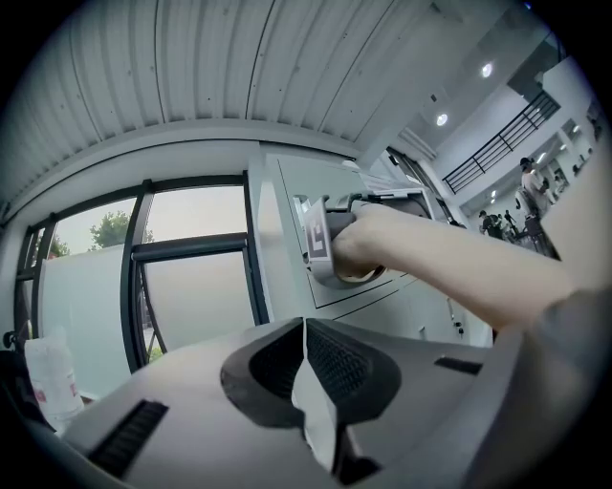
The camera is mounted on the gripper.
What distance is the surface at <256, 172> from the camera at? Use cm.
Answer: Roughly 96.4cm.
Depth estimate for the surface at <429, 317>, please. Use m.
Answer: Roughly 0.375m.
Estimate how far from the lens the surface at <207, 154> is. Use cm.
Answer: Roughly 93.7cm.
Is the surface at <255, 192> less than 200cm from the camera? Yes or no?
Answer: Yes.
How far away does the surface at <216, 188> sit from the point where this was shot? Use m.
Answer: Roughly 1.140m.
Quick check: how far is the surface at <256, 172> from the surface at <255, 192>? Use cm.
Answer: Roughly 17.2cm.
